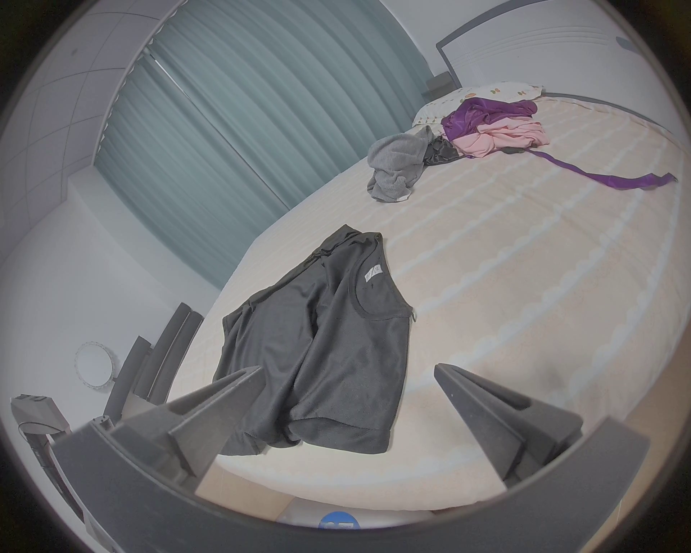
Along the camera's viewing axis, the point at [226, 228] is 1.740 meters out.
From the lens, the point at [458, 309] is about 0.180 meters away.
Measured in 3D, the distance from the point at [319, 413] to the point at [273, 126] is 1.768 meters.
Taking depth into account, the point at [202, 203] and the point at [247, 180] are 0.601 meters apart.
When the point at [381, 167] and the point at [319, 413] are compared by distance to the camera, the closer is the point at [319, 413].
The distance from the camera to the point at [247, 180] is 1.451 meters.
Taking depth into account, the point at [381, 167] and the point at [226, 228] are 1.907 meters apart.
